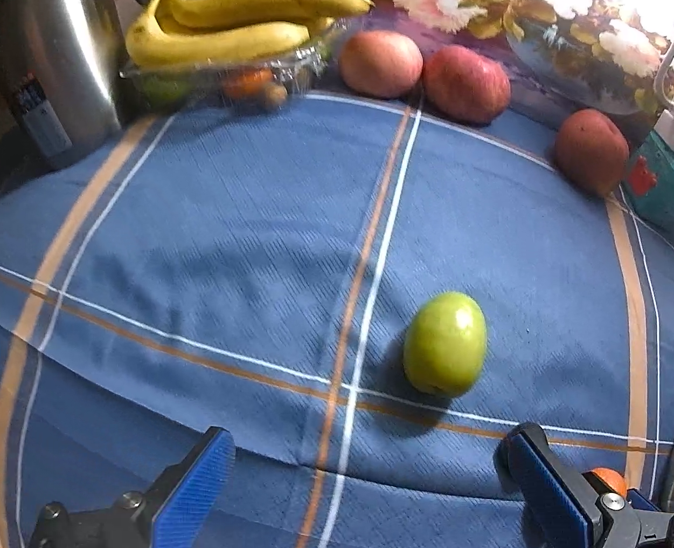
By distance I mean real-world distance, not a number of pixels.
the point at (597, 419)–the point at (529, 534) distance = 8 cm.
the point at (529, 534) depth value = 11 cm.
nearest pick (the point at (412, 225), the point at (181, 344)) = The point at (181, 344).
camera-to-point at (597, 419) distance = 14 cm.
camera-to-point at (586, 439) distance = 14 cm.
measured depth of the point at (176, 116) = 25 cm.
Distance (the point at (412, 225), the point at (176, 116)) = 23 cm.
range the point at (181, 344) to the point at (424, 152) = 21 cm.
